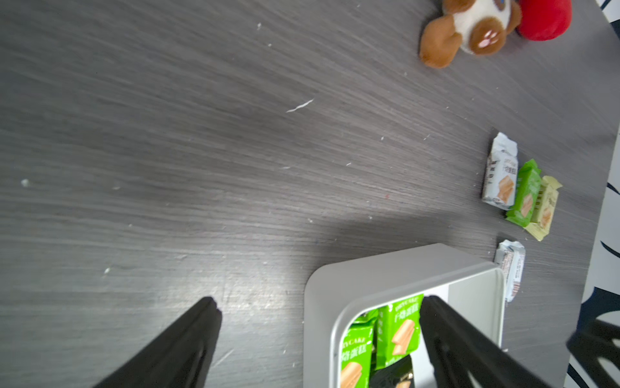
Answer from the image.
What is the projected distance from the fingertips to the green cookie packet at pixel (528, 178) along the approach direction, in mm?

About 200 millimeters along the axis.

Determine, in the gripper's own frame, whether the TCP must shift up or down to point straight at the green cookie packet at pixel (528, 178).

Shift down.

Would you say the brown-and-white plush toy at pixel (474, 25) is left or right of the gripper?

Confirmed: right.

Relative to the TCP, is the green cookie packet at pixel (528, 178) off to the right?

yes

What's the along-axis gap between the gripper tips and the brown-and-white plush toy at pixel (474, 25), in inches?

Approximately 7.1 inches.

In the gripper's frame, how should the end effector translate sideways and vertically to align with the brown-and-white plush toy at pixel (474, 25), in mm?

It's 150 millimeters right and 124 millimeters up.

